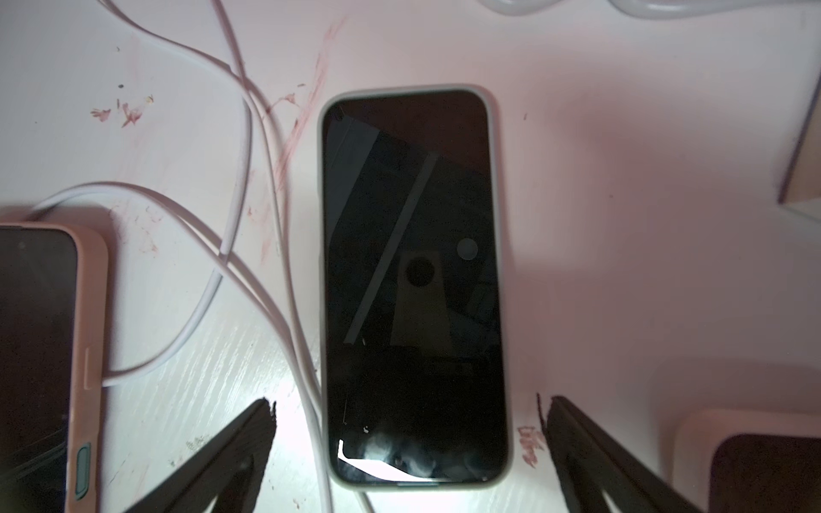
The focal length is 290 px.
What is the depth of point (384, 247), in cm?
12.1
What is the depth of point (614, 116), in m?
0.125
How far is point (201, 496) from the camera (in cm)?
6.3
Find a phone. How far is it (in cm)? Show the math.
Position in the image: (414, 419)
Endpoints: (322, 294), (498, 284)
Apparent span = sqrt((498 - 322)^2 + (294 - 284)^2) = 176 px
Actual span: about 7.3 cm
Distance from the camera = focal length * actual span / apparent span = 290 * 7.3 / 176 = 12.0 cm
